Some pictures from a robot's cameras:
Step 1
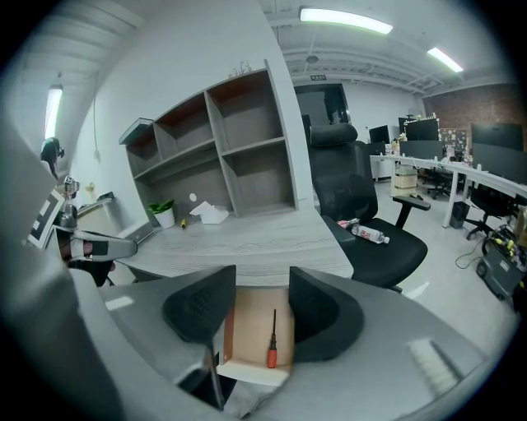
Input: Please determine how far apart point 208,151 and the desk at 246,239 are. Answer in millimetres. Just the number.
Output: 494
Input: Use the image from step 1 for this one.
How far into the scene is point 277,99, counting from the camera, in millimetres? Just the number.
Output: 374
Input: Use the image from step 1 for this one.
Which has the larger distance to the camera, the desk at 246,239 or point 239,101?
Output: point 239,101
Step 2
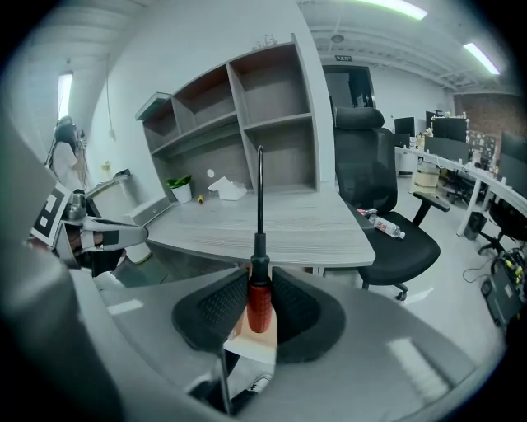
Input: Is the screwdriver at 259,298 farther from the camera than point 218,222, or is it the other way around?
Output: point 218,222
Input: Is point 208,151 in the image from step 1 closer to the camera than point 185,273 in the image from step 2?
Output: Yes.
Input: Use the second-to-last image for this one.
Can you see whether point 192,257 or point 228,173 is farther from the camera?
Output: point 228,173
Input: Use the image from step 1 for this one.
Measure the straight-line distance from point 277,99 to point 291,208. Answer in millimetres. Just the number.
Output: 434
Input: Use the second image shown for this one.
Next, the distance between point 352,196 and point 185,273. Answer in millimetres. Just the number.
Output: 1308
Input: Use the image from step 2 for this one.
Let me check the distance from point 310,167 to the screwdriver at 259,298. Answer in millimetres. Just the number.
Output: 564
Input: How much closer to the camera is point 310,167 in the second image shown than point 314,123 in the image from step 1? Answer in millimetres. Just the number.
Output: 2458
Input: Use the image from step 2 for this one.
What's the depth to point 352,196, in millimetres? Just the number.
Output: 738
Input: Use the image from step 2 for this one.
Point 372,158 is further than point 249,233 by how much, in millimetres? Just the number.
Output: 318
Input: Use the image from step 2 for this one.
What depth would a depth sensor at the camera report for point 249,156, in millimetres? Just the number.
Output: 478
